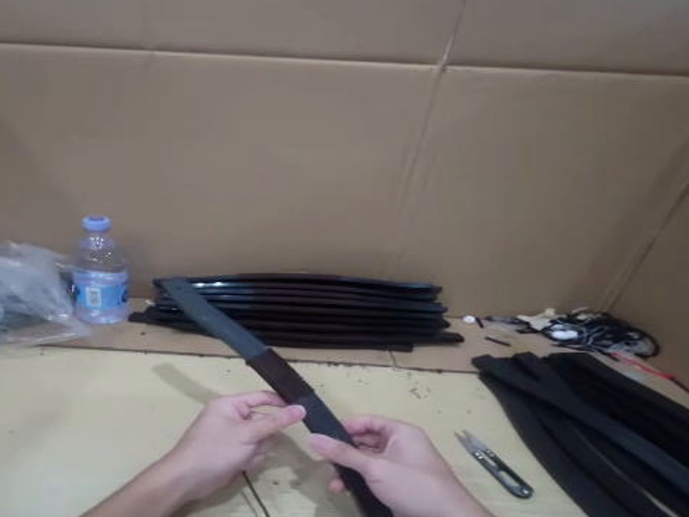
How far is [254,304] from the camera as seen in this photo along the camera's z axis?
2.007ft

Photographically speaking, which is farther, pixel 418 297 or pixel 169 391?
pixel 418 297

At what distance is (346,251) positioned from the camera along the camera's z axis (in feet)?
2.32

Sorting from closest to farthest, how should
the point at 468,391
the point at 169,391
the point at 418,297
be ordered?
the point at 169,391 < the point at 468,391 < the point at 418,297

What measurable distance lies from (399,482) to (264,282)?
38.5 cm

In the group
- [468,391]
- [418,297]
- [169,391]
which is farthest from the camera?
[418,297]

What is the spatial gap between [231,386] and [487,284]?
451 mm

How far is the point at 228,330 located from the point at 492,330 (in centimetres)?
48.2

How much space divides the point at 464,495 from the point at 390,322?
15.21 inches

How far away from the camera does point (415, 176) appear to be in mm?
666

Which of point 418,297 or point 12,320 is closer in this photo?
point 12,320

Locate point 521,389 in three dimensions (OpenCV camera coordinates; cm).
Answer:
(20.5, 21.0, 58.2)

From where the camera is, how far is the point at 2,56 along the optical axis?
525 millimetres

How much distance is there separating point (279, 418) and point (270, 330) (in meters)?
0.26

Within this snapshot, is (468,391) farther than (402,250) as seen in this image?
No

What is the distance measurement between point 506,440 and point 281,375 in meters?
0.26

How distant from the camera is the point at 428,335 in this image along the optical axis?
0.70m

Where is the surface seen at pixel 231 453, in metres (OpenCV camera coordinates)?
(-0.083, 0.197, 0.323)

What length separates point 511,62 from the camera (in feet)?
2.00

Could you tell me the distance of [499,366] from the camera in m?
0.63

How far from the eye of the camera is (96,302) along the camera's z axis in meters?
0.58

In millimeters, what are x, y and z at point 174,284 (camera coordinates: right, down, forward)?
(-168, 34, 439)

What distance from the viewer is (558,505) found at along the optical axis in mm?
414
